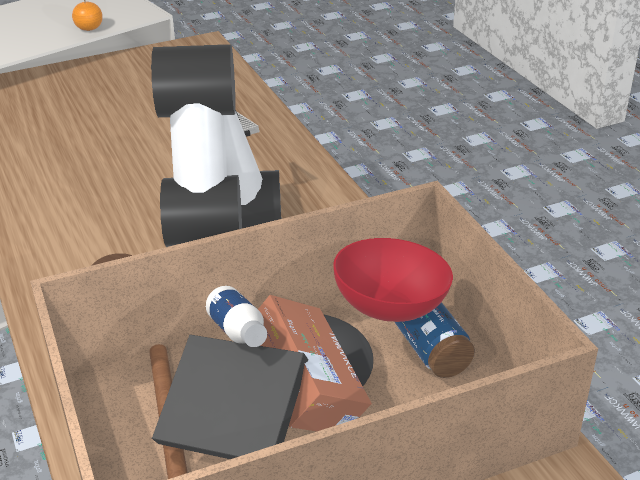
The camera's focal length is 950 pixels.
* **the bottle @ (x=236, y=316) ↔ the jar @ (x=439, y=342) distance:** 0.29m.
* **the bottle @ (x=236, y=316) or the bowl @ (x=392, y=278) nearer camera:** The bottle.
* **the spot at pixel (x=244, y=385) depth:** 1.16m.
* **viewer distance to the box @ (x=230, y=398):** 1.15m.
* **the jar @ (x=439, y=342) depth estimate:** 1.28m.
